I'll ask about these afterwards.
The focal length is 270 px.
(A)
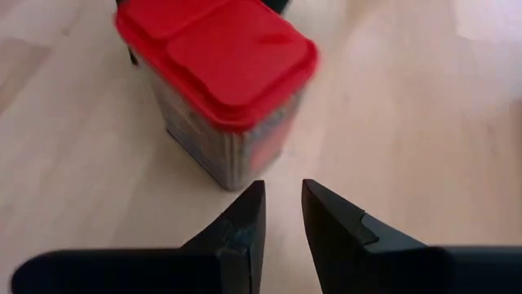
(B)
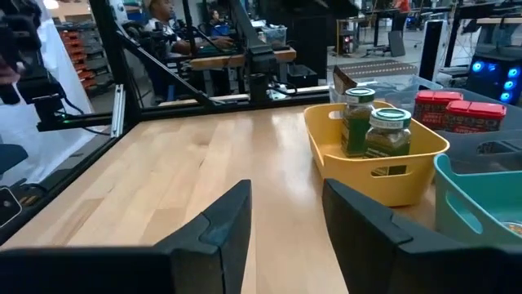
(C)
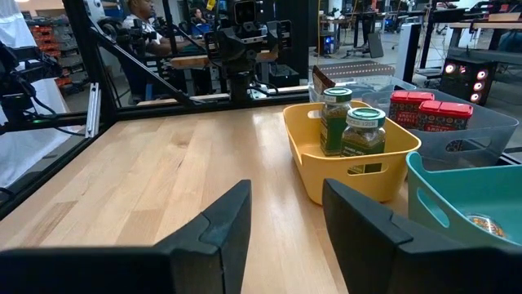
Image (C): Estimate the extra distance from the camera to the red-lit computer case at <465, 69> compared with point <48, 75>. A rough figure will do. 197 cm.
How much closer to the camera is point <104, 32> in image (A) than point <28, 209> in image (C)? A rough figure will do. 20 cm.
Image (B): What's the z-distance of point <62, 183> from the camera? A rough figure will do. 48 cm.
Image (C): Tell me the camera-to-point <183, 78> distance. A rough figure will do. 220 cm.
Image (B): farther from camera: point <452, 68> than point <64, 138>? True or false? True.
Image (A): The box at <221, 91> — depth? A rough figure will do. 8 cm.
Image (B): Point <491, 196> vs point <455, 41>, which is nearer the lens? Point <491, 196>.
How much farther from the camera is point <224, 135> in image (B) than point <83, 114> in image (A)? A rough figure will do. 44 cm.
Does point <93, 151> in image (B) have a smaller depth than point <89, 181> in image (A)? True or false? False.
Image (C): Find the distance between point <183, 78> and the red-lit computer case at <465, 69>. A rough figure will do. 277 cm.
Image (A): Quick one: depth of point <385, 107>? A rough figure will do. 19 cm.
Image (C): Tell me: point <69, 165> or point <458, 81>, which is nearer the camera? Point <69, 165>.
